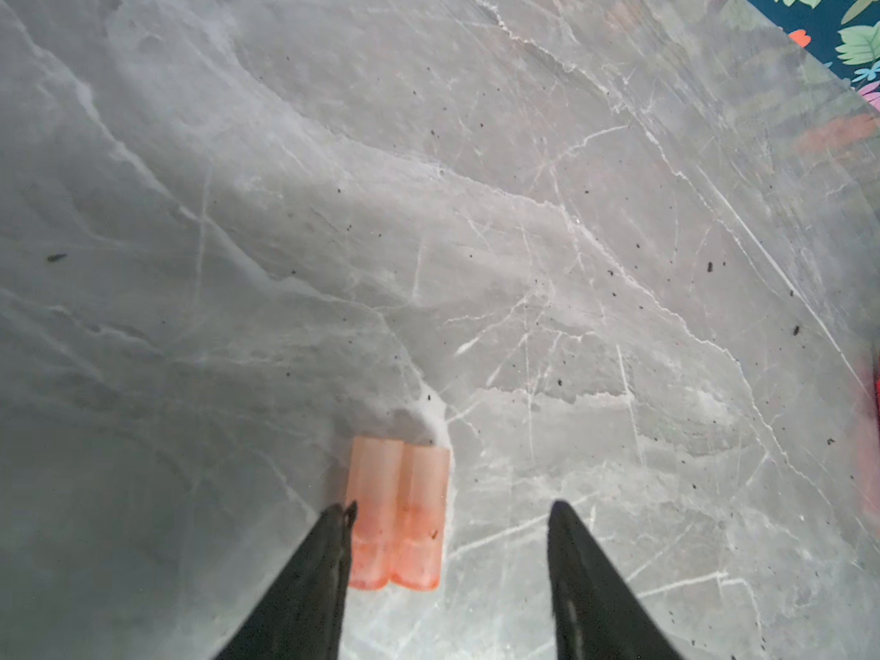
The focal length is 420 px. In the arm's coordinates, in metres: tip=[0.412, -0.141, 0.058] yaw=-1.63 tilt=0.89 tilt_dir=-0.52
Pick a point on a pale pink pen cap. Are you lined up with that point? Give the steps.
Pale pink pen cap: pixel (427, 461)
Going straight down, the gripper lands at: (393, 509)
Offset right in the picture ≈ 0.011 m
Offset up in the picture ≈ 0.012 m
Picture right, in the arm's axes = (cos(yaw), sin(yaw)) = (cos(-1.63), sin(-1.63)) = (-0.059, -0.998)
Picture up, in the arm's axes = (-sin(yaw), cos(yaw)) = (0.998, -0.059)
Move = offset right × picture right + offset up × picture up = 0.011 × (-0.059, -0.998) + 0.012 × (0.998, -0.059) = (0.011, -0.012) m
New position = tip + move = (0.412, -0.141) + (0.011, -0.012) = (0.423, -0.153) m
Distance to move = √(0.011² + (-0.012)²) = 0.016 m
Lined up (within 0.02 m)? 0.016 < 0.02, so yes
